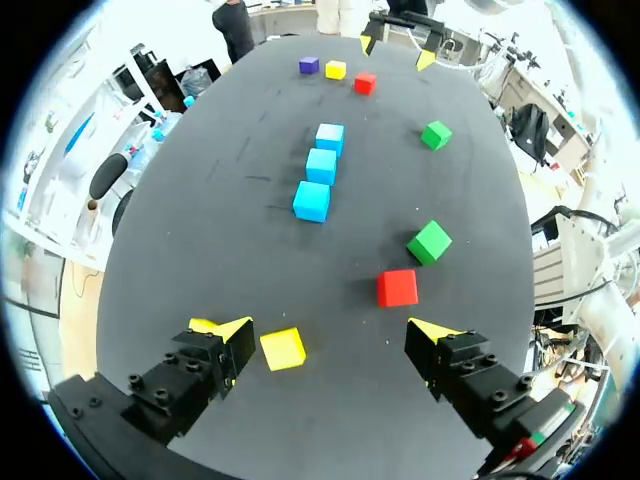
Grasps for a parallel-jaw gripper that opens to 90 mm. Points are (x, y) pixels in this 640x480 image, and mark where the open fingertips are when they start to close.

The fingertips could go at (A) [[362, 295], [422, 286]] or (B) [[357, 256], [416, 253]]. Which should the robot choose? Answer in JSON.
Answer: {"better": "A", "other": "misses"}

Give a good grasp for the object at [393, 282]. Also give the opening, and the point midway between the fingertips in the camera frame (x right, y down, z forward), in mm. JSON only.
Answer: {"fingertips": [[368, 293], [418, 288]], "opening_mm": 52, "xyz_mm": [62, 45, 192]}

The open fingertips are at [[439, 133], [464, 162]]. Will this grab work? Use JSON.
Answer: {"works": false, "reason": "finger_hits_object"}

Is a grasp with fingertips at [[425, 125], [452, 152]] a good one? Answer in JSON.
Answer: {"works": true}

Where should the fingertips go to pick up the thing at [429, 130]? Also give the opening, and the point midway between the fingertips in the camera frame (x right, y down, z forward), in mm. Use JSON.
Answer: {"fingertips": [[414, 142], [452, 137]], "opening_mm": 83, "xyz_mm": [157, -157, 257]}

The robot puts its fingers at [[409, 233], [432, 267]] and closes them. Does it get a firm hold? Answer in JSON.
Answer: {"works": true}

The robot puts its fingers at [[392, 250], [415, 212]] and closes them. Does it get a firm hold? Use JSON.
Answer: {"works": false, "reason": "slips"}

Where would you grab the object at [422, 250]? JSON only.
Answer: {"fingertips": [[410, 225], [438, 267]]}

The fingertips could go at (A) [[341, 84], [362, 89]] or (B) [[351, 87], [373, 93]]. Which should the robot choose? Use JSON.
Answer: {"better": "B", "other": "finger_hits_object"}

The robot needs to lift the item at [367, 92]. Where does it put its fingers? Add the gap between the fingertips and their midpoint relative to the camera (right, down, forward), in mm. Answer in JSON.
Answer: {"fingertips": [[351, 83], [378, 91]], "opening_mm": 53, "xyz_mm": [64, -283, 298]}

